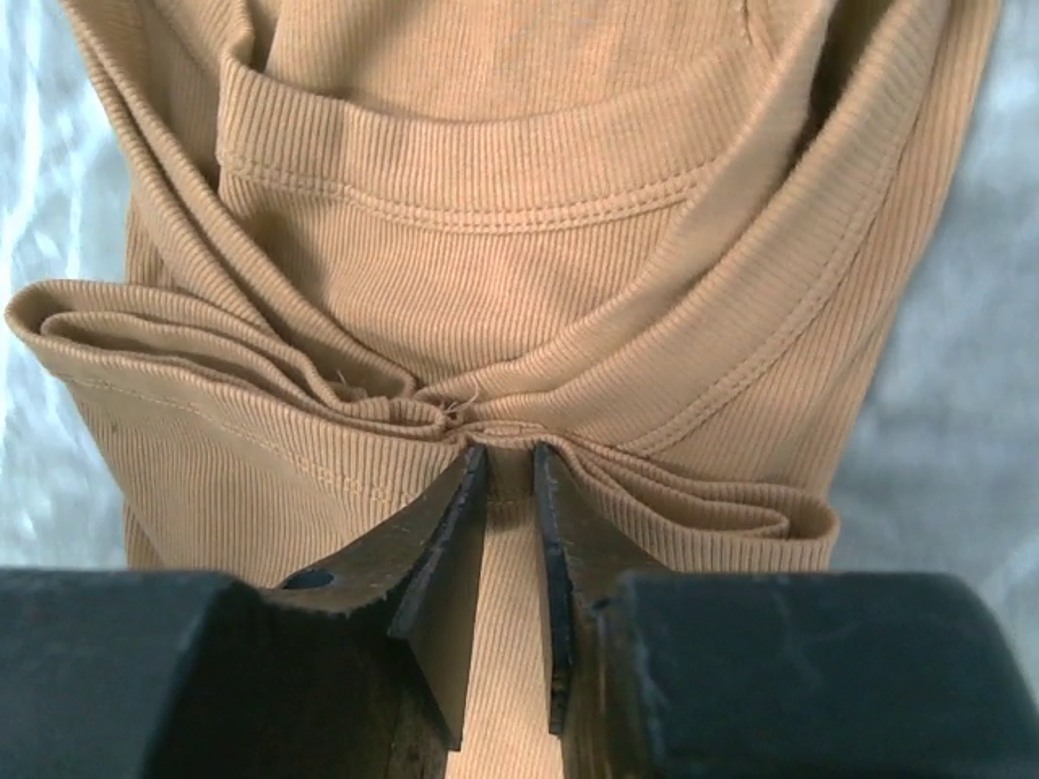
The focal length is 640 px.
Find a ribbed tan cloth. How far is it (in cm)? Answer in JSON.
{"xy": [614, 231], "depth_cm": 13.9}
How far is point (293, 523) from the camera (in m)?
0.174
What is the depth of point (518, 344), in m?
0.149
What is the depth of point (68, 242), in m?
0.201
